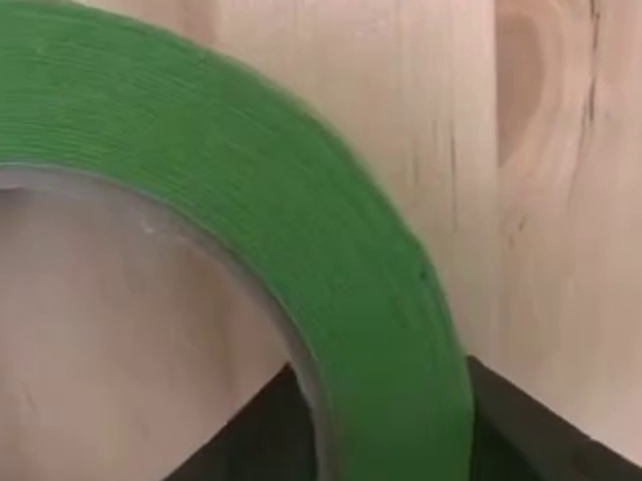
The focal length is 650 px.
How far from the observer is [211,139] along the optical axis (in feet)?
0.253

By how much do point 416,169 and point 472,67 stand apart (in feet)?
0.057

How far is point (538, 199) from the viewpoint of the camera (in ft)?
0.337

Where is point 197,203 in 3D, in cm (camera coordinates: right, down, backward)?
(-1.5, -0.4, -7.8)

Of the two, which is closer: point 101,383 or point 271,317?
point 271,317

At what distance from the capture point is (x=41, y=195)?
0.106 metres

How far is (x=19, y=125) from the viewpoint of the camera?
77 mm

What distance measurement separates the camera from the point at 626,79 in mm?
99

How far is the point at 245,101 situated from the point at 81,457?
2.96 inches

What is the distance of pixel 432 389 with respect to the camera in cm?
8.2

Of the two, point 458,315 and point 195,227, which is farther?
point 458,315

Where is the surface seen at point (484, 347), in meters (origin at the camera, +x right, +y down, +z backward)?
(0.027, 0.018, -0.108)

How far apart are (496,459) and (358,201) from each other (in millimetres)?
35

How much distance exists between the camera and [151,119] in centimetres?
7.7

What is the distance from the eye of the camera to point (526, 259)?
105 mm

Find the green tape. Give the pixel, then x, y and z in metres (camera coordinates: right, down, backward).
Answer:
(85, 253), at (-0.039, 0.002, -0.107)

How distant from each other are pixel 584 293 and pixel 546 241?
1.1 centimetres
